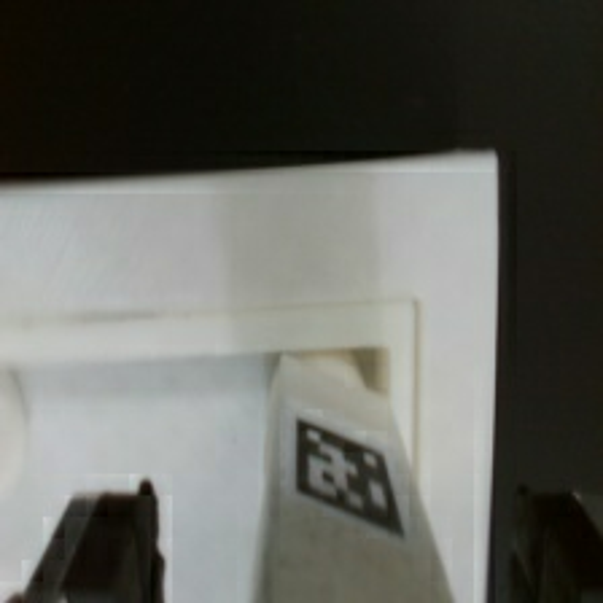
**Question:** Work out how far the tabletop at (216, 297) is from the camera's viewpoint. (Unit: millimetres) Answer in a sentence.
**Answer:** The camera sees the tabletop at (216, 297) at a depth of 112 mm.

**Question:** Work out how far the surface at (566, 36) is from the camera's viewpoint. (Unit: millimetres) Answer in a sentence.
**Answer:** The camera sees the surface at (566, 36) at a depth of 132 mm.

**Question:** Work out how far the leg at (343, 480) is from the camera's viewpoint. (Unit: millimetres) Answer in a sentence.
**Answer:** The camera sees the leg at (343, 480) at a depth of 82 mm.

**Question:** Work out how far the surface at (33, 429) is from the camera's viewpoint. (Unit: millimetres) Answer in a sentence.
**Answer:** The camera sees the surface at (33, 429) at a depth of 141 mm.

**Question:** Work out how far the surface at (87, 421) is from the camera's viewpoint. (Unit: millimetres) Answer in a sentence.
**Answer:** The camera sees the surface at (87, 421) at a depth of 141 mm.

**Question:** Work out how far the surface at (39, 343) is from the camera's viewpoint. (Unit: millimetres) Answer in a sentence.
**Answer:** The camera sees the surface at (39, 343) at a depth of 112 mm.

